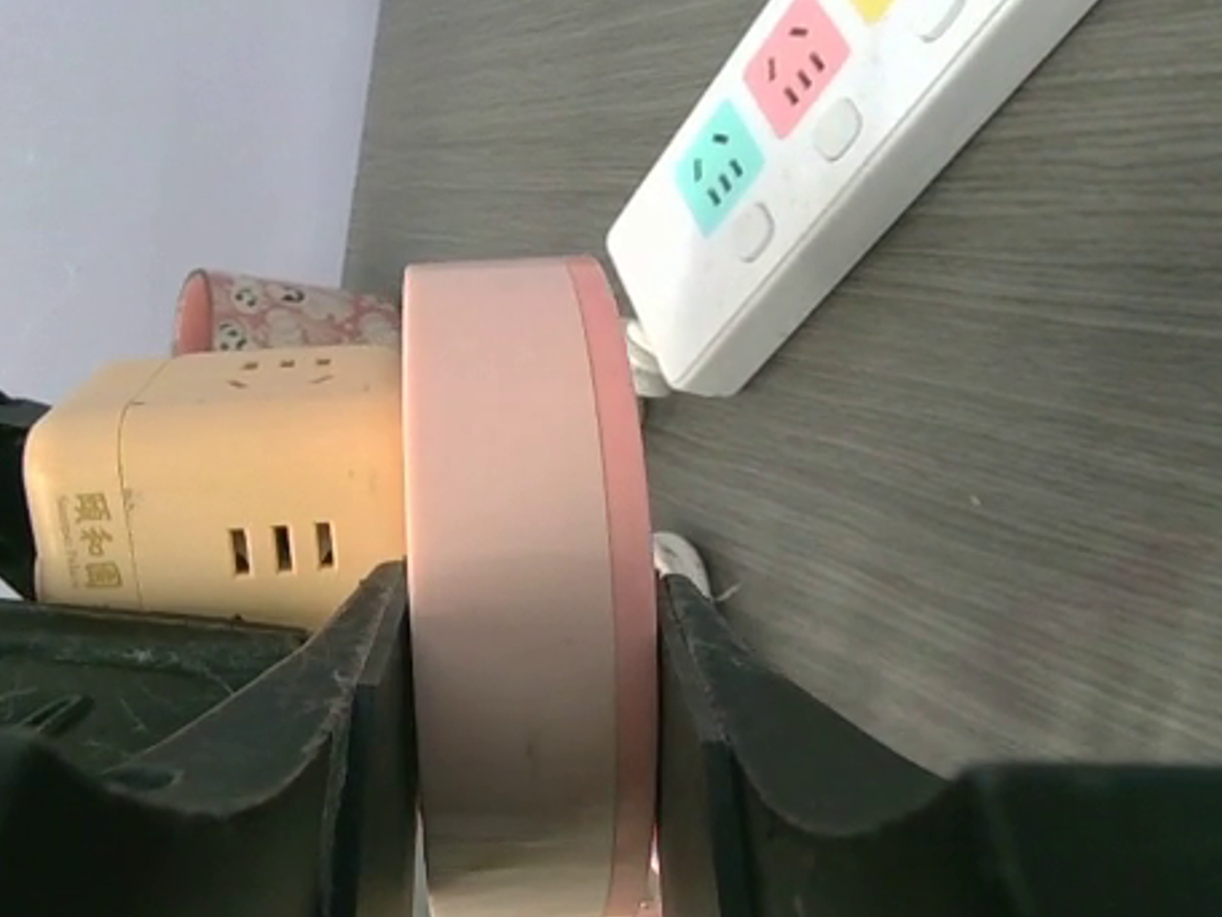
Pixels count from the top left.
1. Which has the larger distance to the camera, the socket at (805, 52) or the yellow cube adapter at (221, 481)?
the socket
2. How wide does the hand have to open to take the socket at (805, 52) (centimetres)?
3.3 cm
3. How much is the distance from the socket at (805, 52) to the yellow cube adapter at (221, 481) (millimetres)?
240 mm
